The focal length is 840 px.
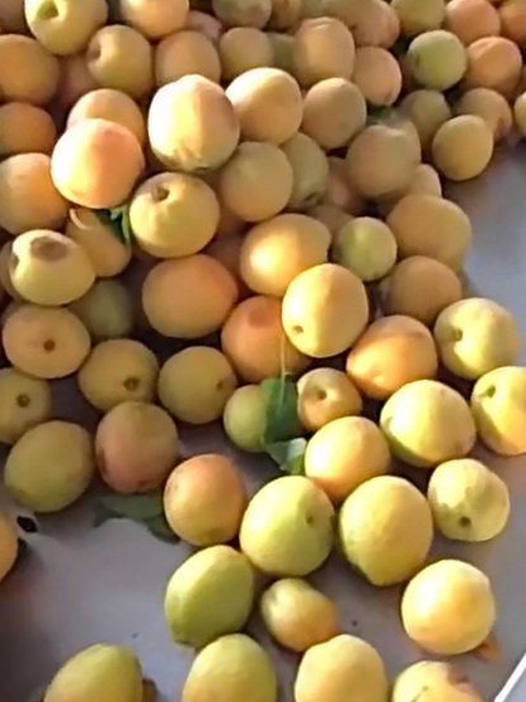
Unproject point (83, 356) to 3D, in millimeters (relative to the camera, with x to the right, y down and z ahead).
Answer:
(-99, 3, 478)

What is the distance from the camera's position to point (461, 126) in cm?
56.5

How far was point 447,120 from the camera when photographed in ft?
1.88

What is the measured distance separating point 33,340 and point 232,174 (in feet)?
0.47

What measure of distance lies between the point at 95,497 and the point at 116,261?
13.3cm

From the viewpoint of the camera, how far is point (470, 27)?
2.095ft

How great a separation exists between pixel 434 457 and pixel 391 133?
0.20 metres

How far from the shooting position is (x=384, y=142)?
508 mm

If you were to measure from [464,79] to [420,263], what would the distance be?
0.20 metres

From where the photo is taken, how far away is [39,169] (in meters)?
0.47

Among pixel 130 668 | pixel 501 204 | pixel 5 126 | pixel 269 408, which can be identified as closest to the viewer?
pixel 130 668

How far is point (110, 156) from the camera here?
0.45 meters

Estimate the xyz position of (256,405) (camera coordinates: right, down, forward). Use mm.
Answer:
(-3, 29, 452)

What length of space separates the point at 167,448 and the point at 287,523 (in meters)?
0.09

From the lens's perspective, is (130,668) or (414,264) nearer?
(130,668)

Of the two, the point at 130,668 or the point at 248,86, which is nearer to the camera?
the point at 130,668

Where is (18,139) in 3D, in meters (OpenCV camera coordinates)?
(-0.143, -0.125, 0.503)

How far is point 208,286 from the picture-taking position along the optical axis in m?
0.49

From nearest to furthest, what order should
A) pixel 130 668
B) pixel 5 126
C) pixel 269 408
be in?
pixel 130 668, pixel 269 408, pixel 5 126

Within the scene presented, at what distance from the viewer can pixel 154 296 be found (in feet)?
1.59

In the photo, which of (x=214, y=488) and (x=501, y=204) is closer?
(x=214, y=488)

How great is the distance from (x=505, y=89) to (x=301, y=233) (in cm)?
23.6

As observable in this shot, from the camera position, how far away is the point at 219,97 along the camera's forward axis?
444 mm
